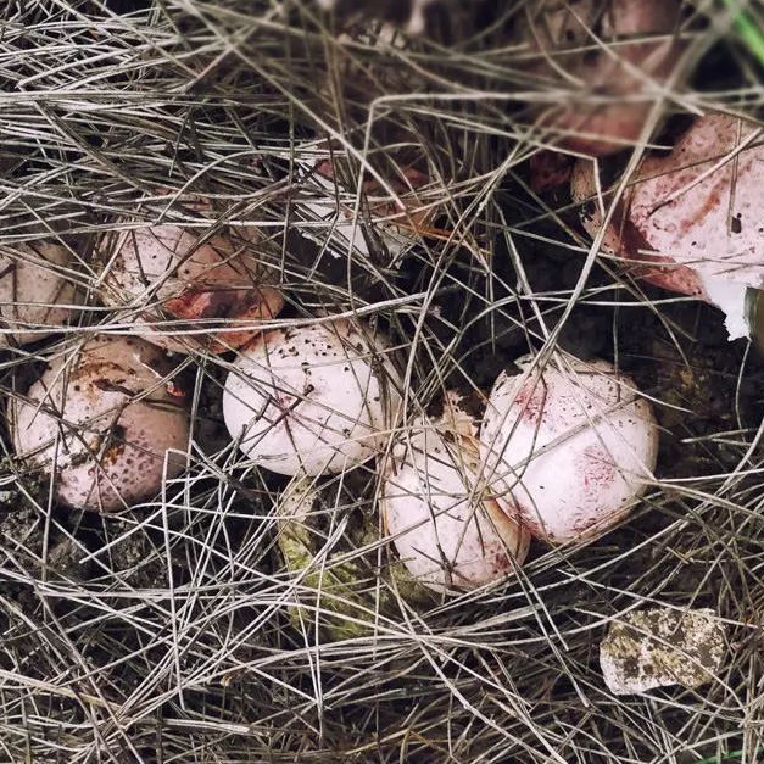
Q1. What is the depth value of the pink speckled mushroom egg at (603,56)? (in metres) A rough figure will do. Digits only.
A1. 0.27

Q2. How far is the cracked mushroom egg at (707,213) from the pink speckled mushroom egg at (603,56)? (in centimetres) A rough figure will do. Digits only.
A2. 5

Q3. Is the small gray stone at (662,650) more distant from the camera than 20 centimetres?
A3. Yes

